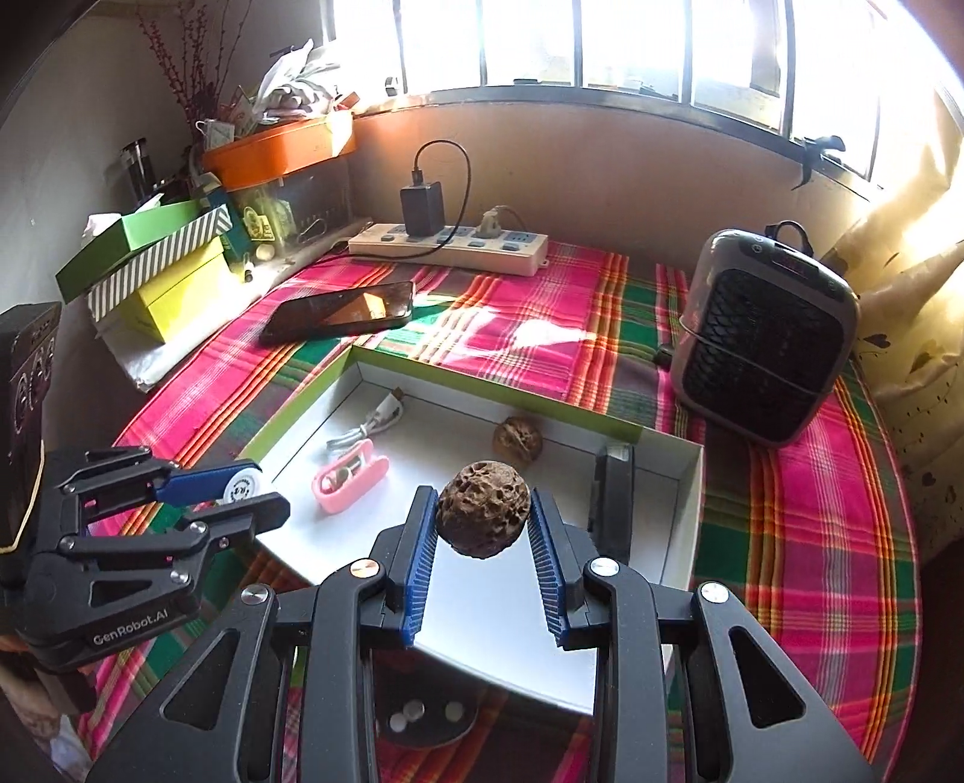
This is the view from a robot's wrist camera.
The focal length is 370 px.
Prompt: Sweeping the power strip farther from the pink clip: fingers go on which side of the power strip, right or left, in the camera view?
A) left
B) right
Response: A

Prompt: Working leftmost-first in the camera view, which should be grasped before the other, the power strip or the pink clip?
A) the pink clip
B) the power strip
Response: A

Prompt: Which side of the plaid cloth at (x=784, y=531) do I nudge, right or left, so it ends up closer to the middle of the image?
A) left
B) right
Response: B

